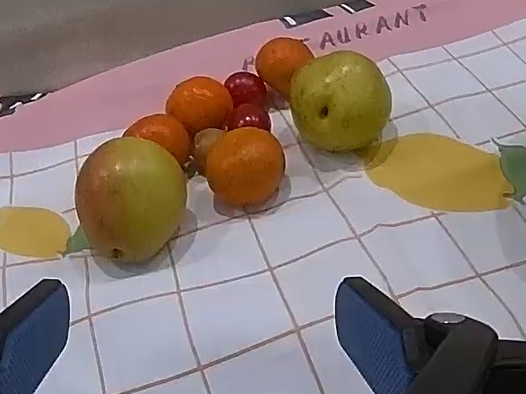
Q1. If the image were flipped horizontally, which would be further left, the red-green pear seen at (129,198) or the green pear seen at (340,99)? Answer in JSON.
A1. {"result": "the green pear"}

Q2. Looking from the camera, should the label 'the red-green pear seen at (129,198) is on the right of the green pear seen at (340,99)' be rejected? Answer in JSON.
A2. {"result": "yes"}

